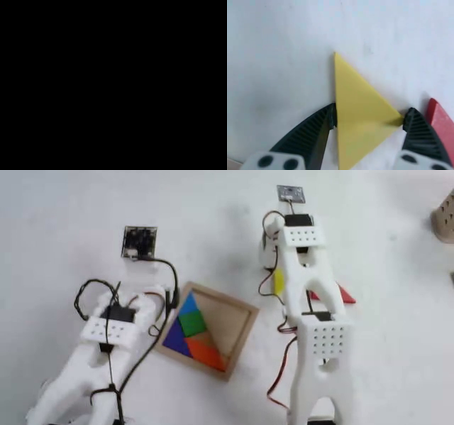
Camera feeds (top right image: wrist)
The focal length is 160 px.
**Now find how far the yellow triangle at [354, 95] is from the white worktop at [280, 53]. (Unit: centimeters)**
6.0

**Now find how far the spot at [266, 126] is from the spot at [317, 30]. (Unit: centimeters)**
8.8

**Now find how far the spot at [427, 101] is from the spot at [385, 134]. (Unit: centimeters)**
3.8

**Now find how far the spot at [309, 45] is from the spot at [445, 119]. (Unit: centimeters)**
10.6

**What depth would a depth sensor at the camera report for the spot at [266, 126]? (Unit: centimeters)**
13.2

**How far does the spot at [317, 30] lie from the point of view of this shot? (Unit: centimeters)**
10.6

